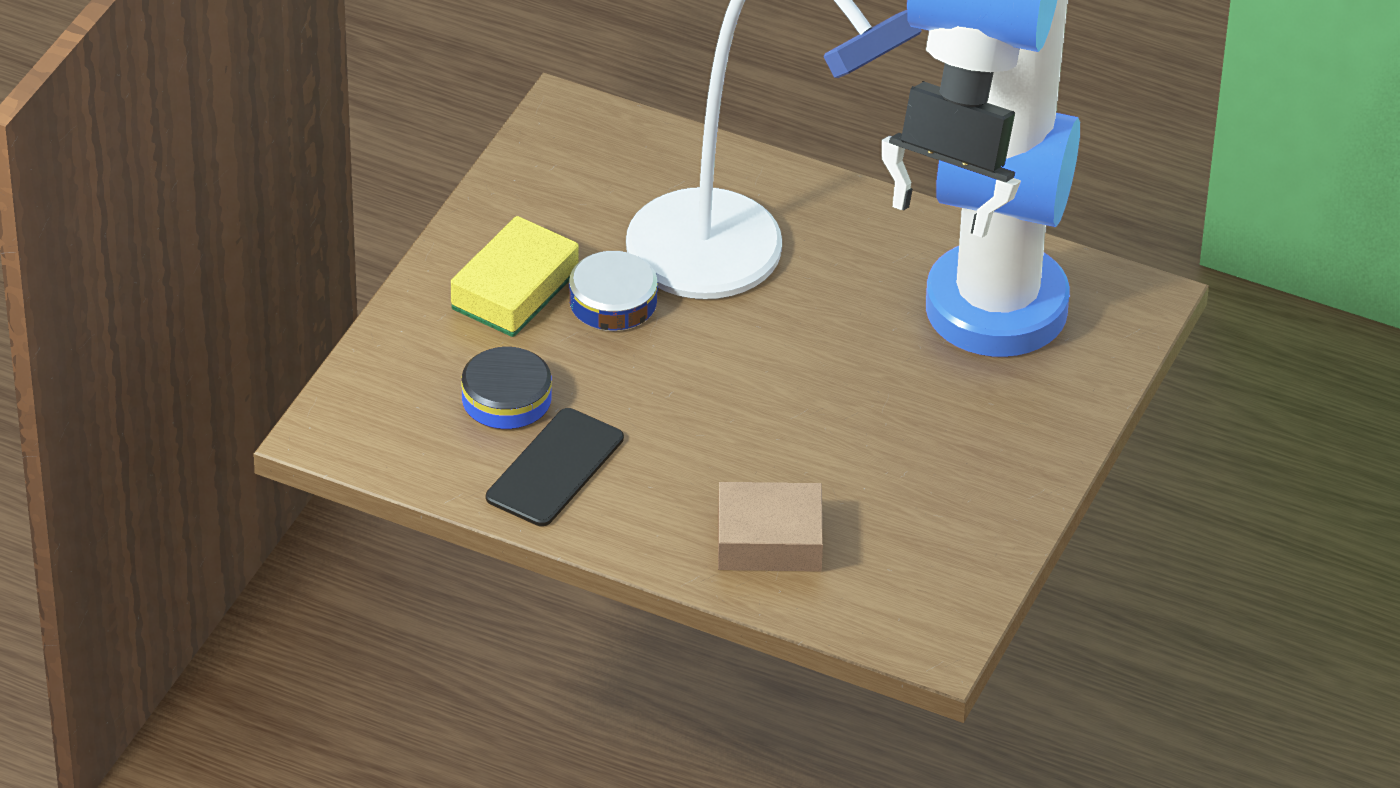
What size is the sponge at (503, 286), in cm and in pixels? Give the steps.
Real span ≈ 12.1 cm
Edges: (472, 318), (556, 234)
Apparent span = √((556 − 472)² + (318 − 234)²) = 119 px
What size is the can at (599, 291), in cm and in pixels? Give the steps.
Real span ≈ 8.4 cm
Edges: (569, 291), (656, 291)
Apparent span = 656 − 569 = 87 px
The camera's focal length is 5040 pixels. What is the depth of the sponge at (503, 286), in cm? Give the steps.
Distance from the camera = focal length × real span / apparent span = 5040 × 12.1 / 119 = 512.5 cm
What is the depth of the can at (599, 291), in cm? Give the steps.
Distance from the camera = focal length × real span / apparent span = 5040 × 8.4 / 87 = 486.6 cm
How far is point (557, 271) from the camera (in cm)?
488.4
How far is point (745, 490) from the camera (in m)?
4.663
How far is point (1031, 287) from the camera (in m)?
4.841
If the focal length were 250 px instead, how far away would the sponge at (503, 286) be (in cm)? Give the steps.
Distance from the camera = focal length × real span / apparent span = 250 × 12.1 / 119 = 25.4 cm
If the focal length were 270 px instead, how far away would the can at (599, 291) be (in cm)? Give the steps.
Distance from the camera = focal length × real span / apparent span = 270 × 8.4 / 87 = 26.1 cm
